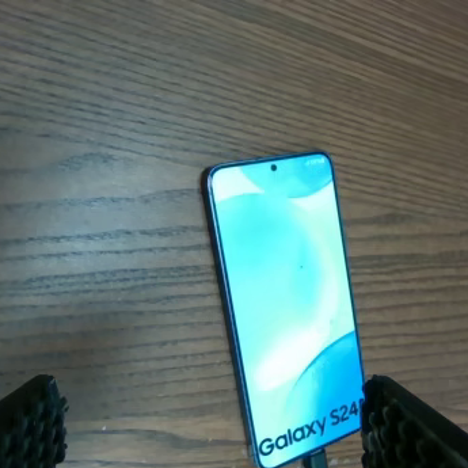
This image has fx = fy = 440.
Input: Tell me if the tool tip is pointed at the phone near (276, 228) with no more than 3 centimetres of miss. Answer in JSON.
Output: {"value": false}
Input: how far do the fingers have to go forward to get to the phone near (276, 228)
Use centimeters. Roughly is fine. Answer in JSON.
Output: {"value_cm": 14}
